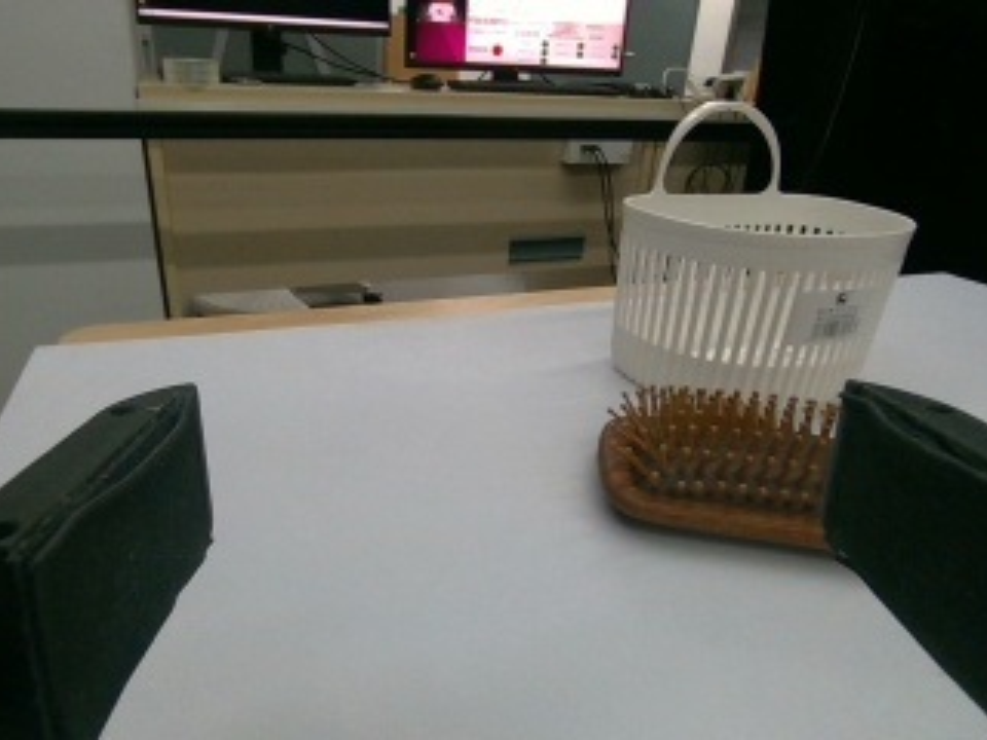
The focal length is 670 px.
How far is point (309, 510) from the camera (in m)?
0.274
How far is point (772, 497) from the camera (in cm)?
25.8
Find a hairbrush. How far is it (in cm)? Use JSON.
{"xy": [717, 454], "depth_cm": 26.9}
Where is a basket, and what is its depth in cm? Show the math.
Location: (757, 272)
Edge pixels: (625, 217), (877, 316)
Size in pixels = √((877 − 625)² + (316 − 217)²) = 271 px
True size ≈ 14.3 cm
Depth = focal length × true size ÷ size in pixels = 670 × 14.3 ÷ 271 = 35.4 cm
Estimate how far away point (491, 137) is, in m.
1.210
